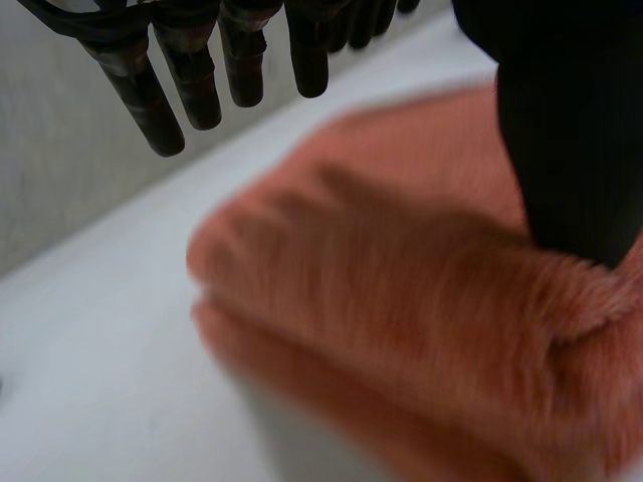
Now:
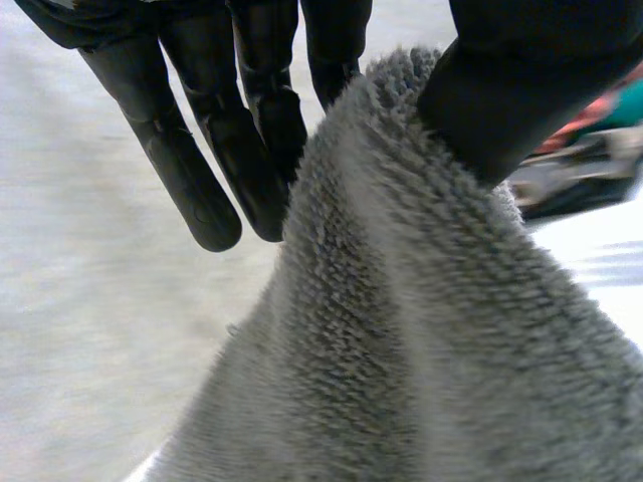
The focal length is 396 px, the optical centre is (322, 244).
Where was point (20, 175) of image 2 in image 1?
out of view
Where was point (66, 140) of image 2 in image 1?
out of view
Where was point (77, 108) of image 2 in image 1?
out of view
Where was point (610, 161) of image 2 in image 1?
out of view
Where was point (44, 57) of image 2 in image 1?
out of view
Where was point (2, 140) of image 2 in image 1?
out of view
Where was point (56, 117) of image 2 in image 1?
out of view
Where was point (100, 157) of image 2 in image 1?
out of view
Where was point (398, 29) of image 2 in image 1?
out of view
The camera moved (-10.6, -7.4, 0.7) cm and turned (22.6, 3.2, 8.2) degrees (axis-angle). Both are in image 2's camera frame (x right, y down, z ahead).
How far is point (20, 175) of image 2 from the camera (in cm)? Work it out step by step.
Same point in image 1: out of view, so can't triangulate
Estimated depth: about 52.2 cm
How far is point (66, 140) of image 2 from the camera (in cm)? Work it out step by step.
Same point in image 1: out of view, so can't triangulate
Estimated depth: about 55.8 cm
